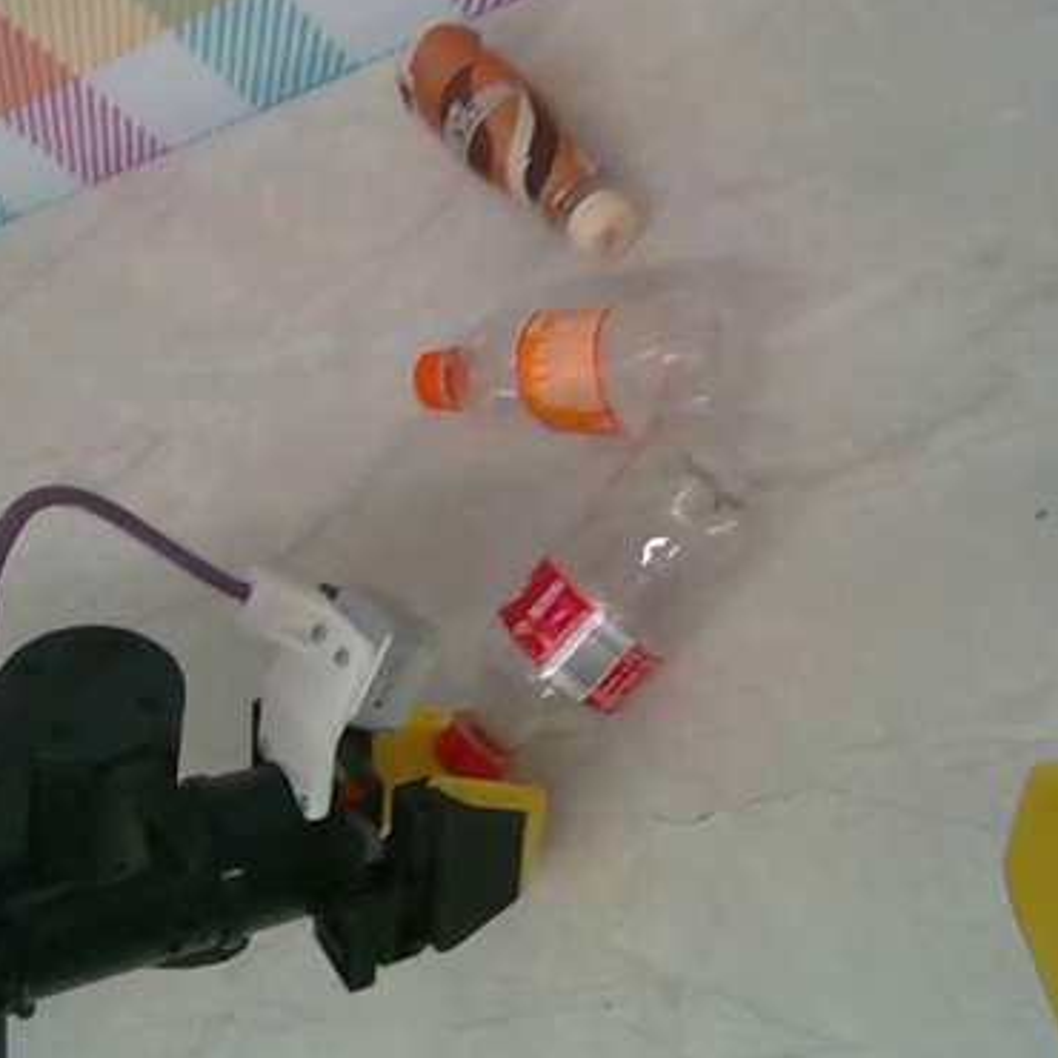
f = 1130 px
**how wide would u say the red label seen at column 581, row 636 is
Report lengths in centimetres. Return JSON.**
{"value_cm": 3.4}

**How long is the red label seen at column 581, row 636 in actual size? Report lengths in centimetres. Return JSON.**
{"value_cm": 5.7}

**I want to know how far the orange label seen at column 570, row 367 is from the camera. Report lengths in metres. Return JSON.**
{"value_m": 0.476}

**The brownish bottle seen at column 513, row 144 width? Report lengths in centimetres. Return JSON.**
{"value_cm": 4.7}

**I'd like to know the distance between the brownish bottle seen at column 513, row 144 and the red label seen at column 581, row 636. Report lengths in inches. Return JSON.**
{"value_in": 10.1}

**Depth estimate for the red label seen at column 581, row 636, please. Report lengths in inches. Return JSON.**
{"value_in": 16.7}

